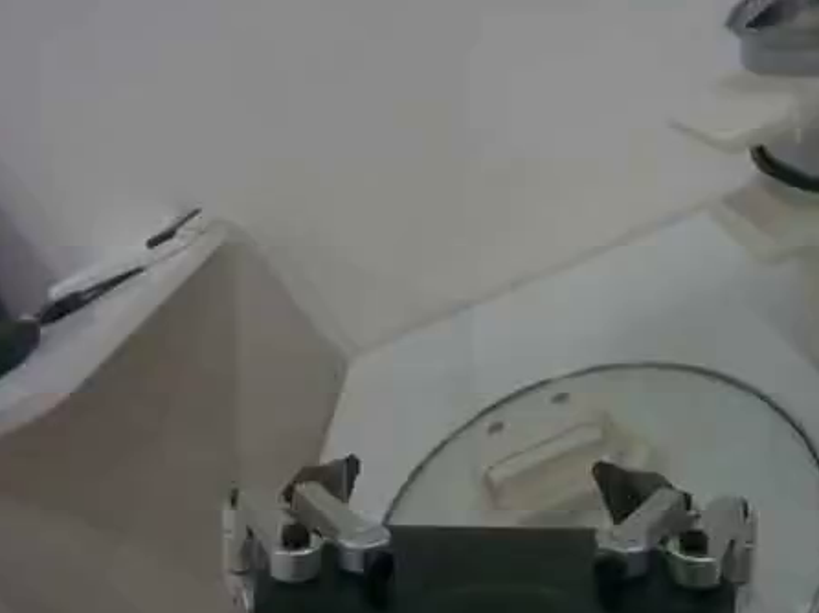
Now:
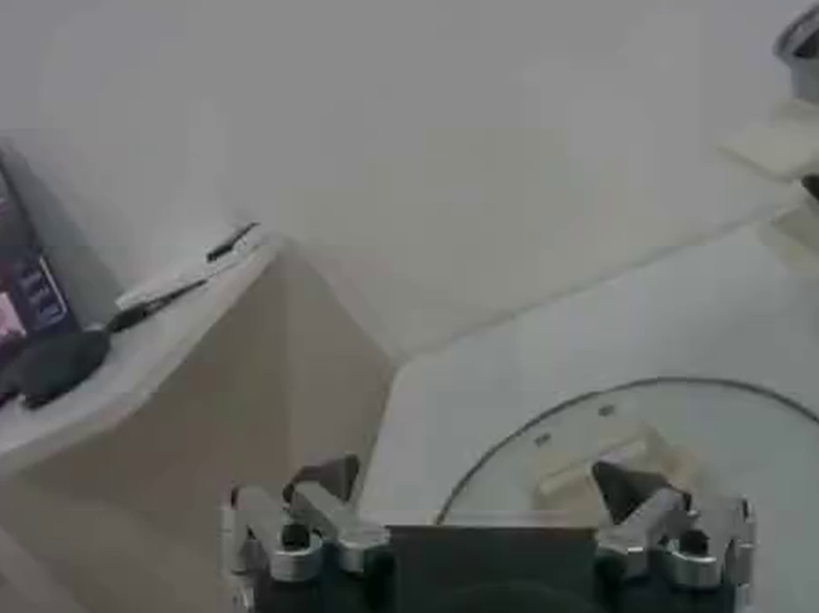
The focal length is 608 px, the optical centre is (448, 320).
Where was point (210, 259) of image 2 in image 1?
[150, 246]
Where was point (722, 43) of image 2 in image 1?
[675, 28]
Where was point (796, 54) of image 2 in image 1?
[747, 26]
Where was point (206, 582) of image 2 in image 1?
[154, 587]
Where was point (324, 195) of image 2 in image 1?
[272, 180]
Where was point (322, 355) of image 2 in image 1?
[272, 347]
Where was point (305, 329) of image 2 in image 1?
[254, 321]
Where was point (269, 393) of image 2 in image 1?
[217, 388]
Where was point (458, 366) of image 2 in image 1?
[412, 356]
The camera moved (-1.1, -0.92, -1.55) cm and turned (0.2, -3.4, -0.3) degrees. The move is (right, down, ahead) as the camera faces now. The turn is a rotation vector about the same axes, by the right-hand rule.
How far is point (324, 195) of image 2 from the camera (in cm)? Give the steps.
Match in image 1: (272, 180)
Lens distortion: small
Without the rotation = (272, 180) rotated by (-0.2, 3.4, 0.3) degrees = (311, 184)
Parallax in x = 311 - 324 = -13 px
Pixels from centre = 311 - 448 = -137 px
Depth = (focal length · move right - pixels from centre · move ahead) / parallax = (608 · (-1.1) - (-137) · (-1.55)) / (-13) = (-668.8 - 212.35) / (-13) = -881.15 / (-13) = 67.8 cm
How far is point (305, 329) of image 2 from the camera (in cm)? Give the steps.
Match in image 1: (254, 321)
Lens distortion: small
Without the rotation = (254, 321) rotated by (-0.2, 3.4, 0.3) degrees = (293, 322)
Parallax in x = 293 - 305 = -12 px
Pixels from centre = 293 - 448 = -155 px
Depth = (focal length · move right - pixels from centre · move ahead) / parallax = (608 · (-1.1) - (-155) · (-1.55)) / (-12) = (-668.8 - 240.25) / (-12) = -909.05 / (-12) = 75.8 cm
